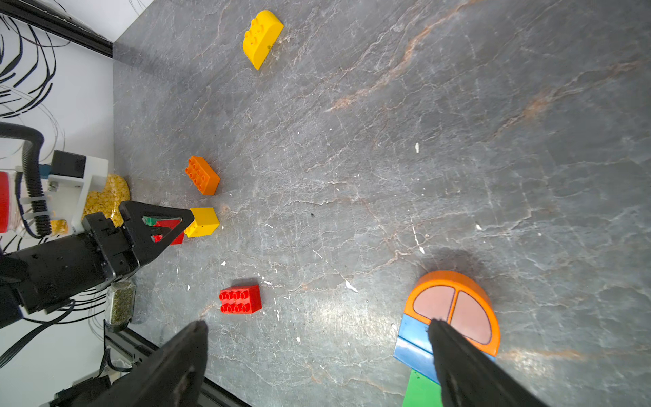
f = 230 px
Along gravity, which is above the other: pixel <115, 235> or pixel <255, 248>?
pixel <115, 235>
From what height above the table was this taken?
23.1 cm
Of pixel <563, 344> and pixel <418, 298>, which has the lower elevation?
pixel <563, 344>
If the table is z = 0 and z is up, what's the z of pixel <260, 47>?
1.5 cm
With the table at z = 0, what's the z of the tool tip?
15.0 cm
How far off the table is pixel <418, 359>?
3.2 cm
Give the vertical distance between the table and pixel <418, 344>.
3.1 cm
